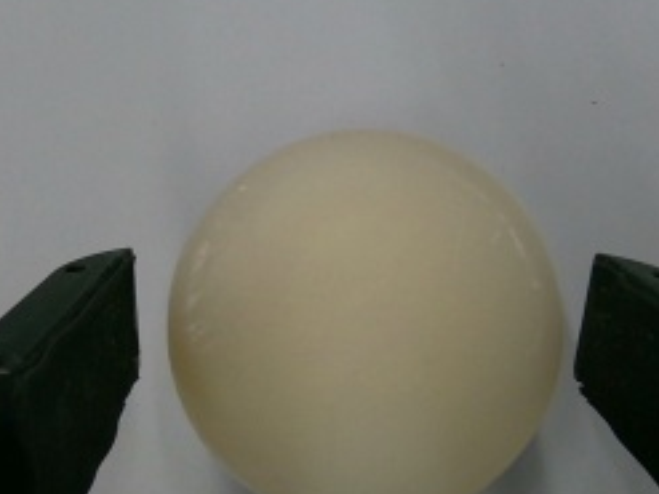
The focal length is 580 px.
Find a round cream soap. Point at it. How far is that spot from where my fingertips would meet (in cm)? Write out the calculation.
Where the fingertips would meet: at (346, 271), depth ≈ 11.2 cm
Round cream soap: at (366, 305), depth ≈ 8.7 cm
Forward = object depth - fingertip depth = 8.7 - 11.2 = -2.5 cm
Right of the fingertips ≈ 0.1 cm
Down from the fingertips ≈ 0.4 cm
Distance = √(forward² + right² + down²) = √((-2.5)² + 0.1² + 0.4²) = 2.5 cm
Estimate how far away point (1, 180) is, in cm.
13.5
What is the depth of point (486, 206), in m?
0.091
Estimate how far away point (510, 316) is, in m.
0.086
